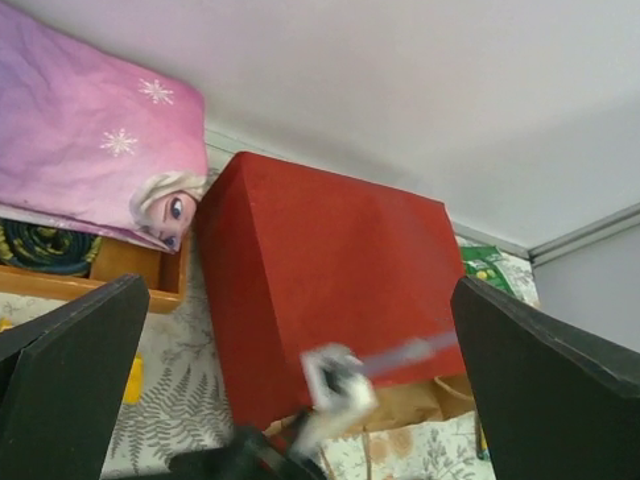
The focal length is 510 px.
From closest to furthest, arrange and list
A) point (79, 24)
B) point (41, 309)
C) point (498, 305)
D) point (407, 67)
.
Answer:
point (498, 305), point (41, 309), point (79, 24), point (407, 67)

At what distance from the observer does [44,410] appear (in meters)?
0.093

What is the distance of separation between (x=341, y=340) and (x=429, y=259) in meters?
0.194

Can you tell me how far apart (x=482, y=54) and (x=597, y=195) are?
433mm

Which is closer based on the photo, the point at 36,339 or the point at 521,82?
the point at 36,339

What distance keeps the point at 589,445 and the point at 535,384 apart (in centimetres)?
1.9

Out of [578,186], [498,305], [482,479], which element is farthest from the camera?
[578,186]

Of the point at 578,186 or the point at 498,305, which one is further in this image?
the point at 578,186

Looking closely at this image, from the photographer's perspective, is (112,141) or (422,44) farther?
(422,44)

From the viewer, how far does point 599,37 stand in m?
0.552

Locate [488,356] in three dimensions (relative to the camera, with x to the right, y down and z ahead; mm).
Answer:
(40, 28, 124)

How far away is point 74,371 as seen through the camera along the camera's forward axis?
0.104m

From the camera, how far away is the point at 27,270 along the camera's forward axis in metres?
0.421

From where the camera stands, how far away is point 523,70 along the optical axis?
1.950 feet

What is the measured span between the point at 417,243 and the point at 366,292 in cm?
13.4

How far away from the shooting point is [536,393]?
98 mm

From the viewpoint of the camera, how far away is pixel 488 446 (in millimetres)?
125

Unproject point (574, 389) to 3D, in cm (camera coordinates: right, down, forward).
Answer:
(4.2, 2.4, 8.5)

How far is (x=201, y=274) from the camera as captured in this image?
0.572 meters

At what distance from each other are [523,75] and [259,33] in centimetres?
31.3

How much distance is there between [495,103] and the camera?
0.647m

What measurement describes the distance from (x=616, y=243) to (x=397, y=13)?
25.60 inches

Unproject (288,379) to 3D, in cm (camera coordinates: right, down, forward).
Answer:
(-2.6, 11.1, 41.4)
